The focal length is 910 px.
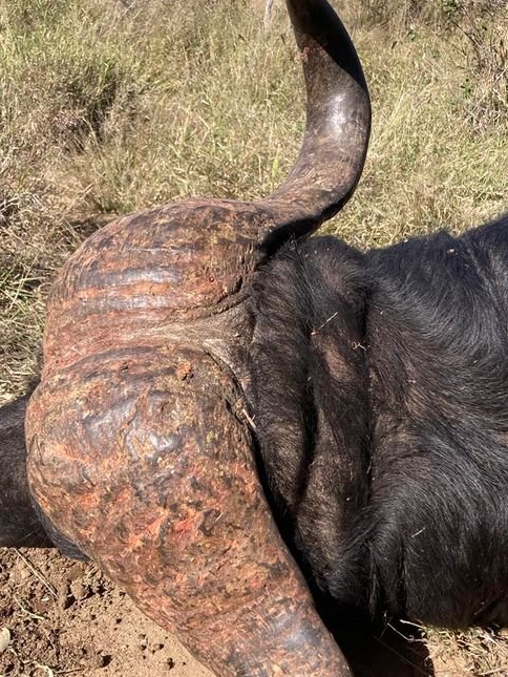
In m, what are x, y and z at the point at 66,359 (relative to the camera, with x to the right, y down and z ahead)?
(-0.41, 0.05, 2.01)

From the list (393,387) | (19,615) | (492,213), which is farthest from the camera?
(492,213)

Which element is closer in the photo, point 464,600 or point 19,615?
point 464,600

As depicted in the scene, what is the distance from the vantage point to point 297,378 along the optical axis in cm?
202

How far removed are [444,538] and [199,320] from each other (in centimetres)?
75

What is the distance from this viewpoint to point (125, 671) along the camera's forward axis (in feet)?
8.65

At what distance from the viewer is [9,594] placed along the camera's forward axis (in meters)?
2.93

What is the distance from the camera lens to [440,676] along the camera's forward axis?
8.29 ft

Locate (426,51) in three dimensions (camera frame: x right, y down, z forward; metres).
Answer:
(1.59, -2.64, 8.42)

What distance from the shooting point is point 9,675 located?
2.65 metres

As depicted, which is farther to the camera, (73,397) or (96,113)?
(96,113)

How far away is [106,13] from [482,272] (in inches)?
294

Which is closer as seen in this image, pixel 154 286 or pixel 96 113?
pixel 154 286

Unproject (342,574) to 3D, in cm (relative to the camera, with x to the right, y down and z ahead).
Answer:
(20, 54, 204)

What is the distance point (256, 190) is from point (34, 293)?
1.52 metres

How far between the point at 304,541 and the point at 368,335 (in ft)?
1.75

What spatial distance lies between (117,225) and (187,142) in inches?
162

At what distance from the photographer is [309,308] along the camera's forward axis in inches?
84.6

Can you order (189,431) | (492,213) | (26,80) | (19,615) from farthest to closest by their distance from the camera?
(26,80)
(492,213)
(19,615)
(189,431)

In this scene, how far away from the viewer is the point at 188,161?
5812mm

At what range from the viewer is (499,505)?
80.9 inches

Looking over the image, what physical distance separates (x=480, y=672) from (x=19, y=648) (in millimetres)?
1371

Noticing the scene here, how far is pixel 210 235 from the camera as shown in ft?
6.89
